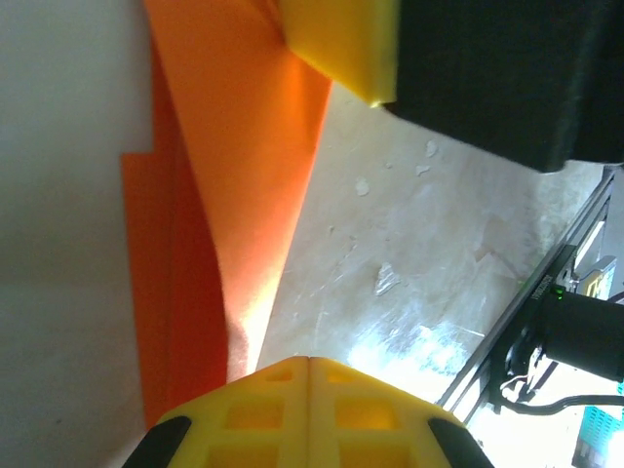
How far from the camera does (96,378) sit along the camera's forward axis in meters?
0.079

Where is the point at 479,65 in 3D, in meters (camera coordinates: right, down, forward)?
(0.030, -0.030, 0.066)

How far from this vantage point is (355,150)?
0.412ft

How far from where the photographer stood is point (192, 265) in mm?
90

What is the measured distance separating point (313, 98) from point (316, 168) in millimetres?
20

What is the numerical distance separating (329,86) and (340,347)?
89 millimetres

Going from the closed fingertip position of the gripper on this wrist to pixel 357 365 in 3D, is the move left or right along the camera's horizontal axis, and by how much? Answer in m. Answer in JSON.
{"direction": "right", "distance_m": 0.020}

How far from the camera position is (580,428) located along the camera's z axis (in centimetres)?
70.0

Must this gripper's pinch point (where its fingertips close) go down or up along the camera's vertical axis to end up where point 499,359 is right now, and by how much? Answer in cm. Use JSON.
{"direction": "down", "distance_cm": 5.5}

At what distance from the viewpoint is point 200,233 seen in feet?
0.295

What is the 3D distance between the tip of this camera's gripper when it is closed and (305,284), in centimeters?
3.3

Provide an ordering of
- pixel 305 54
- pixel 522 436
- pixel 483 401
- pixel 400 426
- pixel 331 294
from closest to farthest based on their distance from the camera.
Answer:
pixel 400 426 < pixel 305 54 < pixel 331 294 < pixel 483 401 < pixel 522 436

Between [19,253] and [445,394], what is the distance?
0.746 feet

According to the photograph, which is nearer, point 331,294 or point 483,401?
point 331,294

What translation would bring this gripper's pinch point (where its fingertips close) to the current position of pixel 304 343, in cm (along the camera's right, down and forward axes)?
(-0.1, 0.1, 3.2)

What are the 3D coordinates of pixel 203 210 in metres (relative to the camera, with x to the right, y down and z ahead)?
(-0.024, -0.006, 0.089)

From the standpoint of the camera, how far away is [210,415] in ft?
0.212

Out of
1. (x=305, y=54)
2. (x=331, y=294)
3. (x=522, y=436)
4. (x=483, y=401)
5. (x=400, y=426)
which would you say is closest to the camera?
(x=400, y=426)

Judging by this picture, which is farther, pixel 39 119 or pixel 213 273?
pixel 213 273

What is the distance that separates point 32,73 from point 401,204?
122mm

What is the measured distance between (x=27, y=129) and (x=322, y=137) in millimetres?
73

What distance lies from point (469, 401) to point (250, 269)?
22.8 cm

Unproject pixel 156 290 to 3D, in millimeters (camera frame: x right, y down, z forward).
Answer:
(-33, 12, 85)

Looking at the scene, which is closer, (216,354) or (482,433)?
(216,354)

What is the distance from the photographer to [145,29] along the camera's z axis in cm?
7.3

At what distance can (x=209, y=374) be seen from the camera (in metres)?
0.100

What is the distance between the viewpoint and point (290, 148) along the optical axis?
0.342 feet
